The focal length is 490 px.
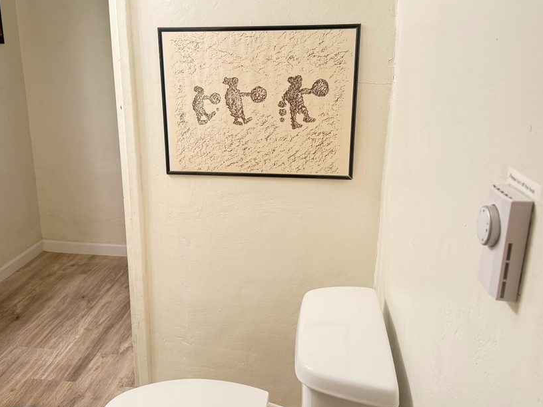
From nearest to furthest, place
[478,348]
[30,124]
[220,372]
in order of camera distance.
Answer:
[478,348] < [220,372] < [30,124]

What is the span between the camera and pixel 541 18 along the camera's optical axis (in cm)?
51

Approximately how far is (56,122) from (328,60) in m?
2.31

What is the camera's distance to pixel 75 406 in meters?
2.04

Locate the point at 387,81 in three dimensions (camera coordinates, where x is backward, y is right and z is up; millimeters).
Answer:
(-1574, 371, 390)

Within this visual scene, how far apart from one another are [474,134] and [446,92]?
0.20 metres

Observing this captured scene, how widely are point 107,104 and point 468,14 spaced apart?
2776mm

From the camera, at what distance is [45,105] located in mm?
3212

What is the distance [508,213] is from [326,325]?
80 cm

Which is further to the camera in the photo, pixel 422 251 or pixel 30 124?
pixel 30 124

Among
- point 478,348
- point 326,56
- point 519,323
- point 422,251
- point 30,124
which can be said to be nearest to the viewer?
point 519,323

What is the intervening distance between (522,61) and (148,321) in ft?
5.61

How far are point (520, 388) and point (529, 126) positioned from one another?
0.28 metres

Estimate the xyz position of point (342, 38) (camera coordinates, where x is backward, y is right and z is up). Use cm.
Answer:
(-156, 22, 52)

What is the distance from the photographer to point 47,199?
134 inches

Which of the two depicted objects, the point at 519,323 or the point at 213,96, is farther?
the point at 213,96

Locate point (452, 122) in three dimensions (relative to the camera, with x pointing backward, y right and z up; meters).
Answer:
(-0.82, 0.30, 0.14)

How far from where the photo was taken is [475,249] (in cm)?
67

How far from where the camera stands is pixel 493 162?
0.63m

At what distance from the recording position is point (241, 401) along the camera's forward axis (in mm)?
1380

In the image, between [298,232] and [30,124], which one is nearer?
[298,232]

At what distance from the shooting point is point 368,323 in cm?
128

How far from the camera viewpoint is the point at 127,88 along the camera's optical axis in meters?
1.69
